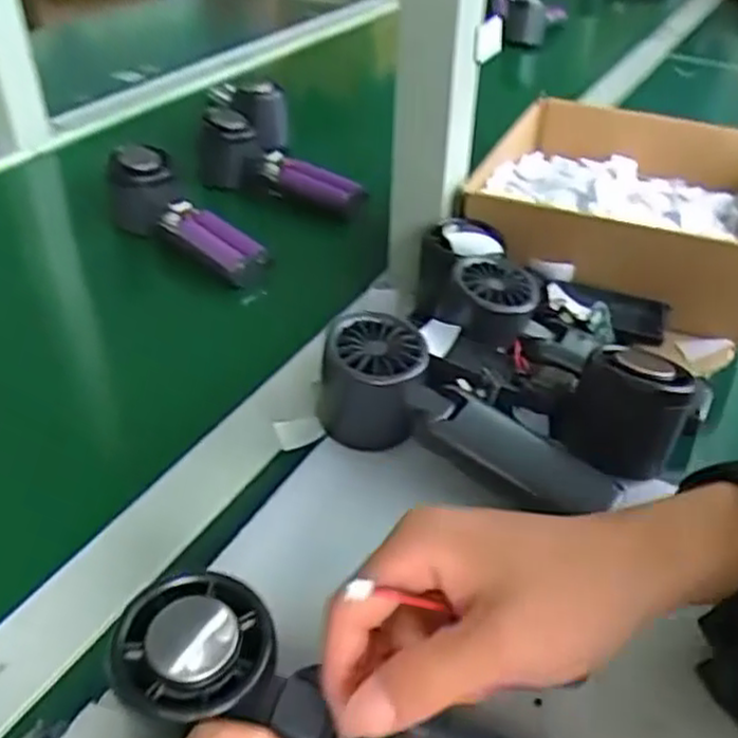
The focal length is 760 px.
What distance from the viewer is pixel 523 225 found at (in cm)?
50.3

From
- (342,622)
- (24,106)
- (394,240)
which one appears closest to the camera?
(342,622)

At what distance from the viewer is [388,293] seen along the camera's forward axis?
21.19 inches

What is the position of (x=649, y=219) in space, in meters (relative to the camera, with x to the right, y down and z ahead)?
(0.200, -0.107, 0.543)

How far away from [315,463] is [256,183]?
13.89 inches

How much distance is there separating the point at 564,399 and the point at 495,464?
0.06 m

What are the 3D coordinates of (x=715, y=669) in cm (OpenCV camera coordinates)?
(12.8, 11.2, 28.2)

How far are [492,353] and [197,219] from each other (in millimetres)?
263

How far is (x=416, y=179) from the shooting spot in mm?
511

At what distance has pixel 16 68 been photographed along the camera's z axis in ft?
2.27

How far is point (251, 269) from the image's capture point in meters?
0.56

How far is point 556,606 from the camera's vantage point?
238 mm

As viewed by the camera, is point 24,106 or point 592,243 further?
point 24,106

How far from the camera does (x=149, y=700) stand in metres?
0.24

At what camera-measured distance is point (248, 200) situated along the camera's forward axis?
67.4 centimetres

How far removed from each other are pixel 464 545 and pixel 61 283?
68.4 cm

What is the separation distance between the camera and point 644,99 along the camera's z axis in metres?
1.00

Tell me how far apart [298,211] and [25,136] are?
11.69 inches

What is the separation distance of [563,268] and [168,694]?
0.37m

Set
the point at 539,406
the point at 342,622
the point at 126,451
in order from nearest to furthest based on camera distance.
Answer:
the point at 342,622 < the point at 539,406 < the point at 126,451

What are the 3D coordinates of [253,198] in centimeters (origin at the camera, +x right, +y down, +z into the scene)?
(-10.2, -15.1, 67.2)

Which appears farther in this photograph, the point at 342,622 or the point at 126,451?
the point at 126,451

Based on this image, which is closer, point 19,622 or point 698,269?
point 19,622
